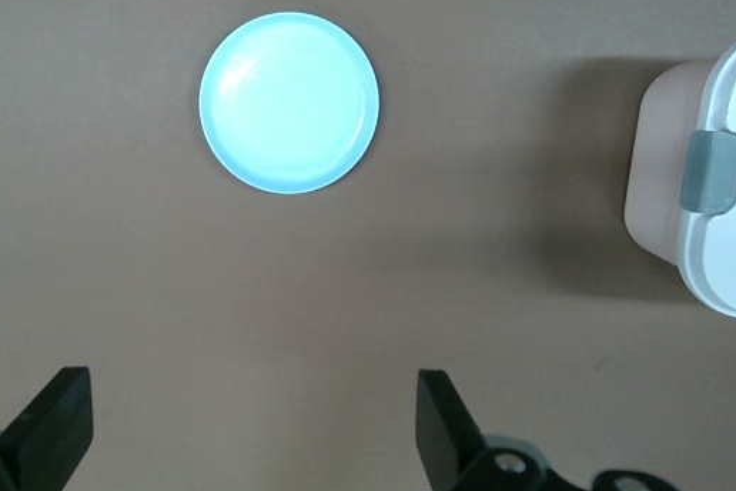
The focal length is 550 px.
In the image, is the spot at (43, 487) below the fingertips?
yes
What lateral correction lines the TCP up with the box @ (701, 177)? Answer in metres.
0.334 m right
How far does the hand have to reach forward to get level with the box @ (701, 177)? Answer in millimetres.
272 mm
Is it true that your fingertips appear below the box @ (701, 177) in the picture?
yes
